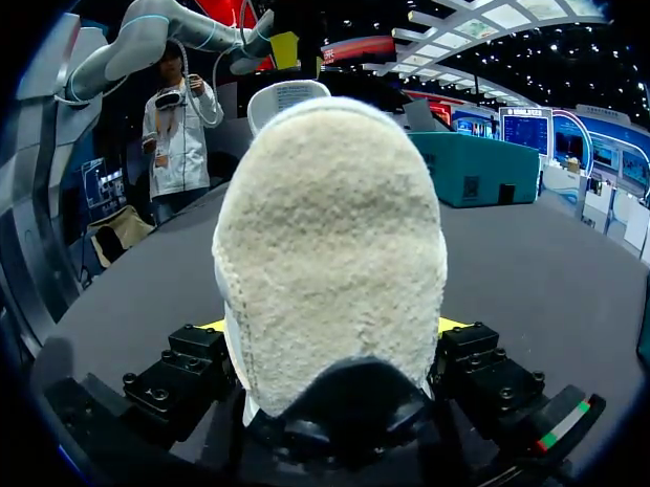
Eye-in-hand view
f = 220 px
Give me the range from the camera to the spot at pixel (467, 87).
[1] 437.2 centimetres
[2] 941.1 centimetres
1
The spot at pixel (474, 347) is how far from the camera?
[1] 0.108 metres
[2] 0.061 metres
2
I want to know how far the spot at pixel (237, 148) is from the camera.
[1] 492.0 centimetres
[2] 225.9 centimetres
2
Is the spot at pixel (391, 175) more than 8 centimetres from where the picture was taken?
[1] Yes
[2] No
2
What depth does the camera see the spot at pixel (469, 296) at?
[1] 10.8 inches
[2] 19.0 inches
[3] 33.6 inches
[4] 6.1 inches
4
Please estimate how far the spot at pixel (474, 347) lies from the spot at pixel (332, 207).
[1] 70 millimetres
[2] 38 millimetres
1
